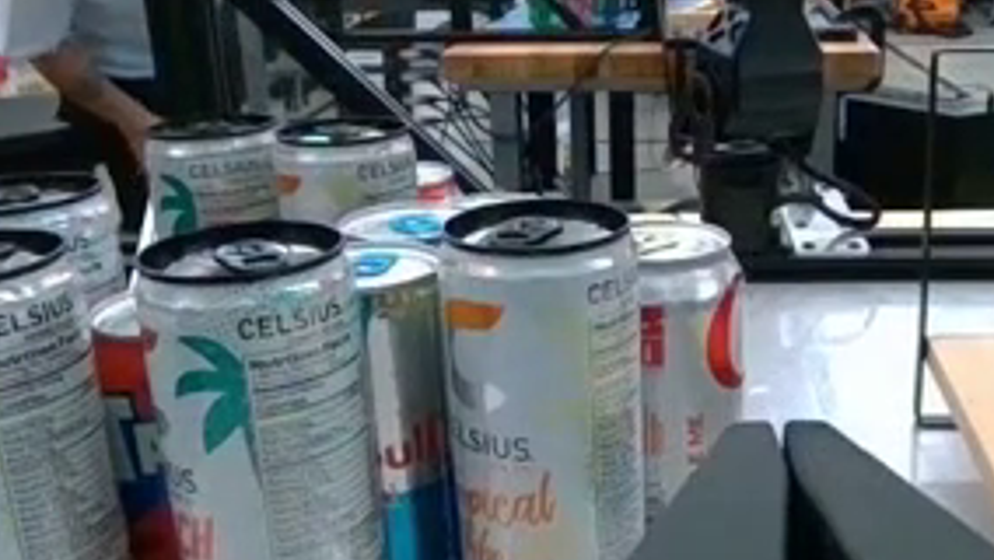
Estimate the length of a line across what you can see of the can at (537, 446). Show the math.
True size ≈ 5.6 cm
Edge pixels: (454, 449), (640, 443)
Size in pixels = √((640 - 454)² + (449 - 443)²) = 186 px
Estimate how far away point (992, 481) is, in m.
0.42
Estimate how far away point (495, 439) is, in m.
0.33
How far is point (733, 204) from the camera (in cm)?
77.4
